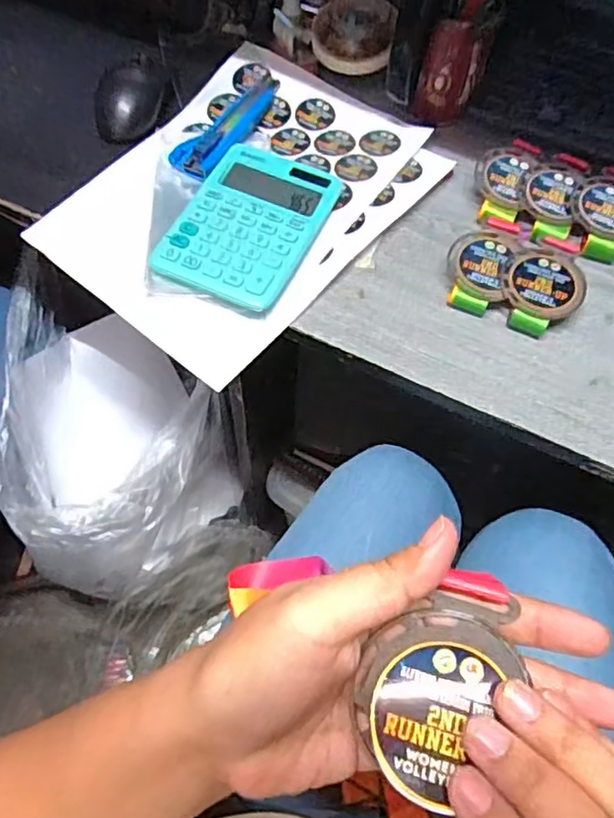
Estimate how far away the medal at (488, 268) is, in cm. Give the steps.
Edges: (481, 230), (481, 316)
True size ≈ 6.7 cm
Size in pixels = 316 - 230 = 86 px
Focal length ≈ 610 px
Distance from the camera = focal length × true size / size in pixels = 610 × 6.7 / 86 = 47.5 cm
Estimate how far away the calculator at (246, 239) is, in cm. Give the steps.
Edges: (286, 159), (204, 294)
True size ≈ 12.6 cm
Size in pixels = √((286 - 204)² + (294 - 159)²) = 158 px
Distance from the camera = focal length × true size / size in pixels = 610 × 12.6 / 158 = 48.6 cm
